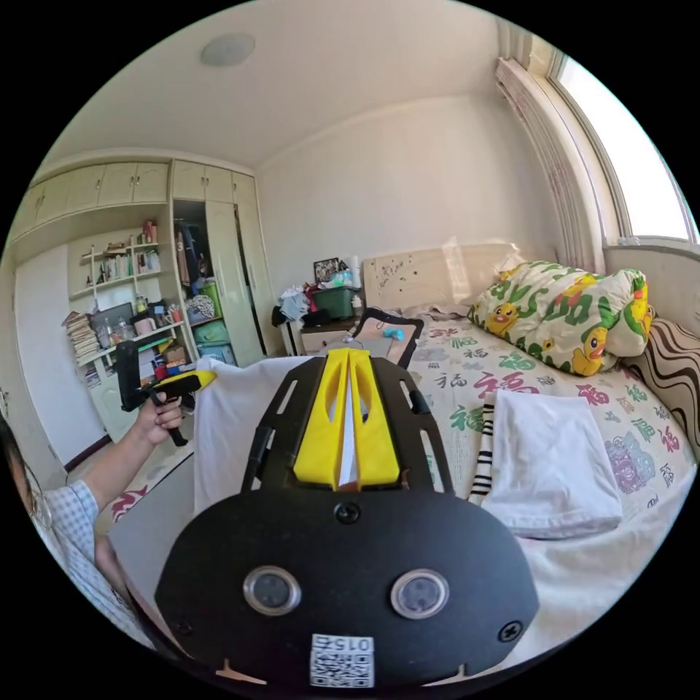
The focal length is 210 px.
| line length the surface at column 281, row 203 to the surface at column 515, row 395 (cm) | 349 |
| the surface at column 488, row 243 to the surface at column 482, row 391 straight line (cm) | 201 |
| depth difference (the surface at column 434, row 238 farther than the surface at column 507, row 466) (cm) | 165 |
